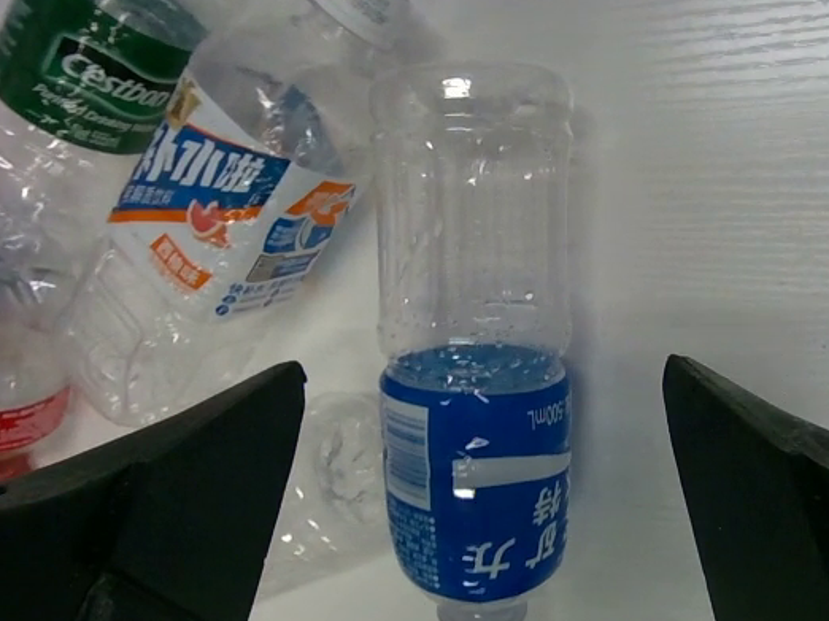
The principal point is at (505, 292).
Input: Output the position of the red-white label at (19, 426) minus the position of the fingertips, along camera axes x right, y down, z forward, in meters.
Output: (-0.235, 0.047, 0.158)
